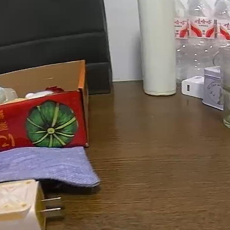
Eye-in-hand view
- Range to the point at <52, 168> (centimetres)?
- ~21.0 cm.
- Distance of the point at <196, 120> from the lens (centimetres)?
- ~35.3 cm.
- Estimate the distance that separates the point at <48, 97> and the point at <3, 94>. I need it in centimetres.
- ~18.1 cm.
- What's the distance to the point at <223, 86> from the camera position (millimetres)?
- ~321 mm.
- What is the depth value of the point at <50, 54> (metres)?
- ~0.490 m.
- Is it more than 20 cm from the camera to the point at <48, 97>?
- Yes.
